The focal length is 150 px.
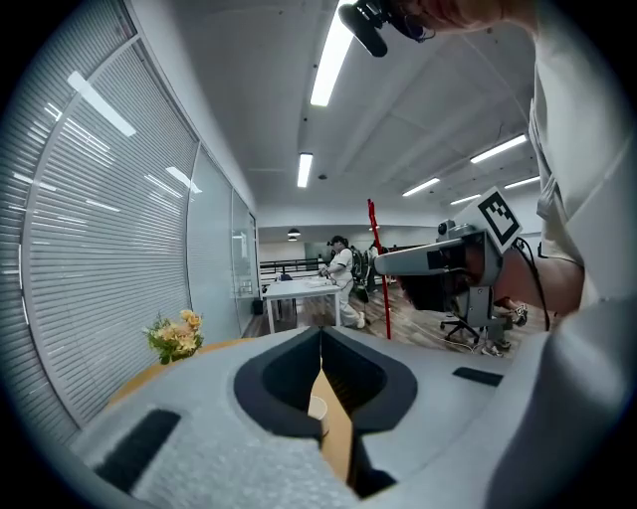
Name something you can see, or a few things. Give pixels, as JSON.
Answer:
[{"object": "cup", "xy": [317, 408]}, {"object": "star stick", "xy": [385, 299]}]

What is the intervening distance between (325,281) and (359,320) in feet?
2.728

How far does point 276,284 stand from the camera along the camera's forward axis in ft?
7.964

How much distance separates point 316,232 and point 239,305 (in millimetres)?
3793

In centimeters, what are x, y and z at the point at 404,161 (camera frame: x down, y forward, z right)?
(-243.0, 329.2, 225.3)

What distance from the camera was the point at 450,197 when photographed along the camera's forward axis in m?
4.957

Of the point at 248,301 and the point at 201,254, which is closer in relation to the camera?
the point at 201,254

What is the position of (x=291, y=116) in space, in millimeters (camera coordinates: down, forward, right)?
(-2259, 1951, -462)

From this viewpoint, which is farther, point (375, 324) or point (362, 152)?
point (362, 152)

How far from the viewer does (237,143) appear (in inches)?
80.35

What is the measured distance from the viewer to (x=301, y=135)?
2.511m

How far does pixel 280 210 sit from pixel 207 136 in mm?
3078

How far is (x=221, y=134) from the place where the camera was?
4.673ft

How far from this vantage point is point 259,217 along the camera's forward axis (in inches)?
161.94

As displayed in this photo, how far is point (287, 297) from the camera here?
1.870 m

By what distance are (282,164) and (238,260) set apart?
2.434m

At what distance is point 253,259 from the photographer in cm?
347.2

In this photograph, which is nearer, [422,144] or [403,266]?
[403,266]
